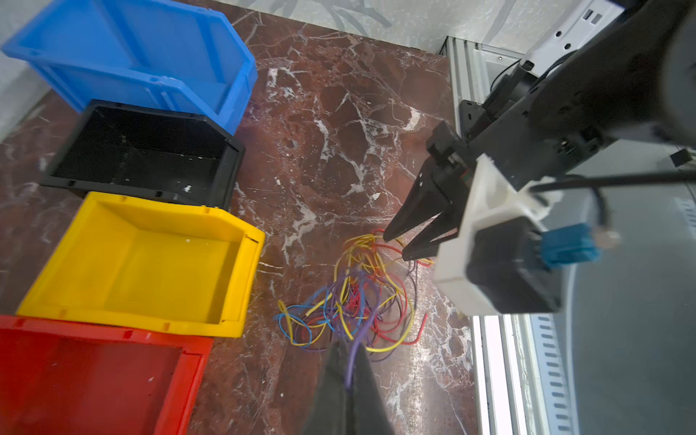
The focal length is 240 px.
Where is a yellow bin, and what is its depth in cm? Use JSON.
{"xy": [150, 265], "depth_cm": 31.3}
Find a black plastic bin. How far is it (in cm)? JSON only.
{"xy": [165, 156], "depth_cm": 37.7}
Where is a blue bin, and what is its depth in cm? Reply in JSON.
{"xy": [148, 53], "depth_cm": 42.1}
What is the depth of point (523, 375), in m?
0.322
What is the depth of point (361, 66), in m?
0.530
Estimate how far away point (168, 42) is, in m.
0.404
